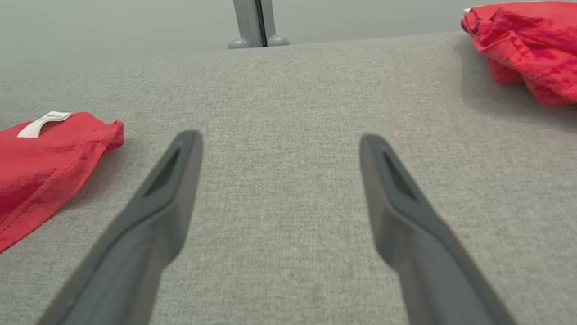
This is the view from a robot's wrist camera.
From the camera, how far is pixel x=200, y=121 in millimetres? 285 mm.
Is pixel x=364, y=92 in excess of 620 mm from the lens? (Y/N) N.
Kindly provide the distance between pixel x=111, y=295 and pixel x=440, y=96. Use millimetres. 268 mm.
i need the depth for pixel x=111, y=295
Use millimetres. 64 mm.
